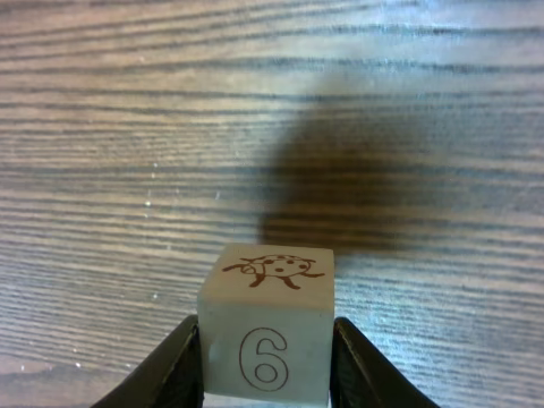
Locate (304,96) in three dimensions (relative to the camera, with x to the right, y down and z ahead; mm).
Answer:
(10, -34, 116)

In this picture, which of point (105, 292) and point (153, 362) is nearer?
point (153, 362)

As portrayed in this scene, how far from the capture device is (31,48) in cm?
13.4

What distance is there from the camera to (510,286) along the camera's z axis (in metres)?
0.113

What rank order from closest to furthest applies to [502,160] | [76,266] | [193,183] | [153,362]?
[153,362] → [502,160] → [193,183] → [76,266]

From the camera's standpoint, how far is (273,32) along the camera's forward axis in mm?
114

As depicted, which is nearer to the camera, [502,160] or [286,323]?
[286,323]

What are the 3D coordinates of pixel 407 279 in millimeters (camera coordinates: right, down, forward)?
(44, 25, 120)

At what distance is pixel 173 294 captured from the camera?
14.2 centimetres

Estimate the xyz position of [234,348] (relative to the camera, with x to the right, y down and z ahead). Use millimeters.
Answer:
(-8, 32, 82)

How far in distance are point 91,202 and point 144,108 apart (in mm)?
44

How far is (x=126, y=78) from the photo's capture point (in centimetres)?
12.8

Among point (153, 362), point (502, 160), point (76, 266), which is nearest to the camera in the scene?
point (153, 362)

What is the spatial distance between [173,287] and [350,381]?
0.086 metres

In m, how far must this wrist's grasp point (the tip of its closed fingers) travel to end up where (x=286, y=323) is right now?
0.019

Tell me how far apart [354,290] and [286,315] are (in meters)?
0.053

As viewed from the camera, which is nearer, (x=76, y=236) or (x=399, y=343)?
(x=399, y=343)

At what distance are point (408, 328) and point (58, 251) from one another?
139 millimetres

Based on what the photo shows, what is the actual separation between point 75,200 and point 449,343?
146 mm

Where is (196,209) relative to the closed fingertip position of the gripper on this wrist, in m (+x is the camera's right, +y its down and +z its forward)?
(-0.026, -0.033, 0.037)

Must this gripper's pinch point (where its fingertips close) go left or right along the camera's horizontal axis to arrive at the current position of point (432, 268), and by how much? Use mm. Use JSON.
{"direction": "right", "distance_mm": 53}

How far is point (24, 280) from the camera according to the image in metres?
0.159

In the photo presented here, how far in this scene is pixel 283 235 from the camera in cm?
12.7

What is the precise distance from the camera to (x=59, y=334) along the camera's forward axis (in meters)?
0.161

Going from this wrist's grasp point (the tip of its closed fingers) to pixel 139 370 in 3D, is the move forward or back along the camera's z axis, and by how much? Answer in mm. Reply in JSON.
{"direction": "back", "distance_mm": 30}

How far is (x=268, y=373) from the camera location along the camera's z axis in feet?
0.270

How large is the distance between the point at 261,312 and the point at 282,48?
0.263 feet
